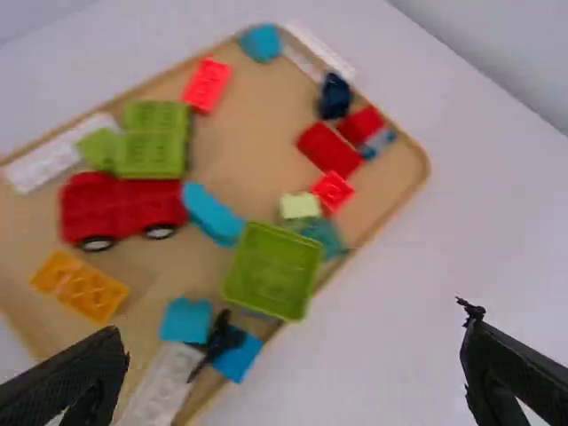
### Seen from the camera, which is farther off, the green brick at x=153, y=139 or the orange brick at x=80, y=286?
The green brick

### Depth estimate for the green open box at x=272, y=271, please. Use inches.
10.9 inches

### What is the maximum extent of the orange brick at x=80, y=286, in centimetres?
6.4 centimetres

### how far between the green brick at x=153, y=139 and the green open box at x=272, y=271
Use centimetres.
15.0 centimetres

